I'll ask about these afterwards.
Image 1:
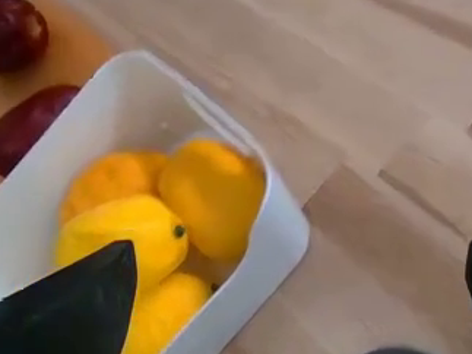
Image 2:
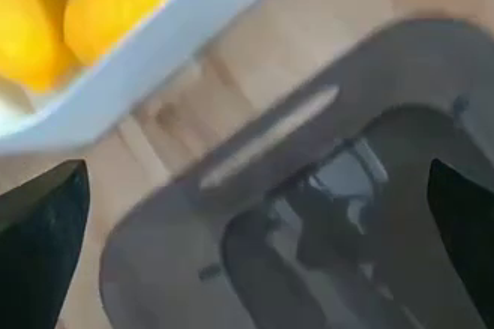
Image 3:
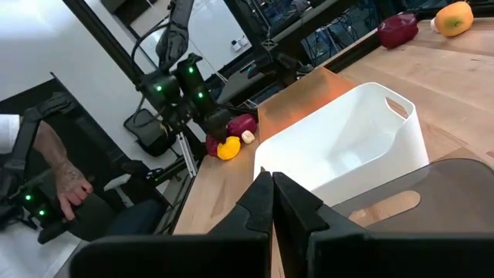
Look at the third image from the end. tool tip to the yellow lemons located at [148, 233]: 12.8 cm.
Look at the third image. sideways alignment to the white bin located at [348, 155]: Right: 13.5 cm.
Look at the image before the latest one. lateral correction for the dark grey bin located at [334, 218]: Right.
